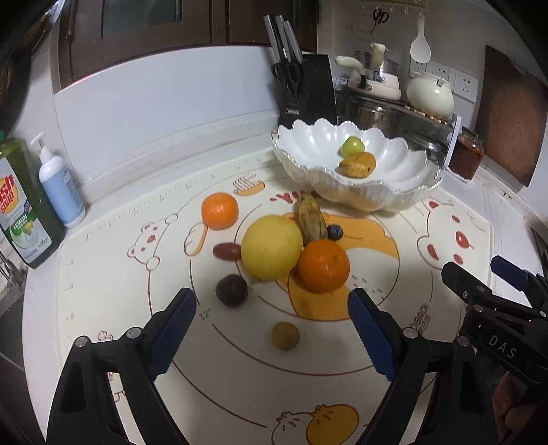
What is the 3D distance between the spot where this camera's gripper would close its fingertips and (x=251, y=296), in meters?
0.064

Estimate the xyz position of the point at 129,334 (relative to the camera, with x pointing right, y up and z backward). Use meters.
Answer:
(-0.058, -0.042, -0.064)

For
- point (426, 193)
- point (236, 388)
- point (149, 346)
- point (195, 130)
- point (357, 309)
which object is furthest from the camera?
point (195, 130)

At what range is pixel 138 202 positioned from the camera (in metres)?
0.301

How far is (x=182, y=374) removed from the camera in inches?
5.10

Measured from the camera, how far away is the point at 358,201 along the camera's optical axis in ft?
0.754

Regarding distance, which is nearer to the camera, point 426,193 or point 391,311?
point 391,311

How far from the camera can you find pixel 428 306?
165 mm

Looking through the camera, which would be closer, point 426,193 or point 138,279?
point 138,279

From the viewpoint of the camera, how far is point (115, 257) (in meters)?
0.215

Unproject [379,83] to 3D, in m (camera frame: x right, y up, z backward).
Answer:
(0.308, 0.427, -0.432)

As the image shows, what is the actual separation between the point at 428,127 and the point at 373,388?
2.581 feet

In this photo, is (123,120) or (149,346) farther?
(123,120)

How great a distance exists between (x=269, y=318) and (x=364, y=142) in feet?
1.305

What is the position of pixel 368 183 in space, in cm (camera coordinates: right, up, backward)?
(10.1, 5.1, -19.9)

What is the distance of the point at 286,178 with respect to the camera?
341mm

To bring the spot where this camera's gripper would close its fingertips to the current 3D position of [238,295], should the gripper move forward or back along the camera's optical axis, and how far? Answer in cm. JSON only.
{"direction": "forward", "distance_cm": 4.0}

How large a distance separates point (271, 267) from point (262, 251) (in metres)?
0.015

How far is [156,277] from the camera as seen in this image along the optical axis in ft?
0.653

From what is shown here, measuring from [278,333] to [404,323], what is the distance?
12.2 cm

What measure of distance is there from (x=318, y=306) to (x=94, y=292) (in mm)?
250

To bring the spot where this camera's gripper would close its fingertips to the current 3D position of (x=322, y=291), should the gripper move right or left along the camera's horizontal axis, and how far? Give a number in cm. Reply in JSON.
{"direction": "right", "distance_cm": 4.4}

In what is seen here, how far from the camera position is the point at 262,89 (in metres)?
0.452

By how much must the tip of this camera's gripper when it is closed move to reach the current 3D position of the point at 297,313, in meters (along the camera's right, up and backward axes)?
(0.023, -0.036, -0.044)

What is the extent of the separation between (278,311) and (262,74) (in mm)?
530

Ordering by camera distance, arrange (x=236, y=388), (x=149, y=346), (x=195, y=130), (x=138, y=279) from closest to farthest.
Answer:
(x=149, y=346), (x=236, y=388), (x=138, y=279), (x=195, y=130)

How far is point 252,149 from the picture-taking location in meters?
0.439
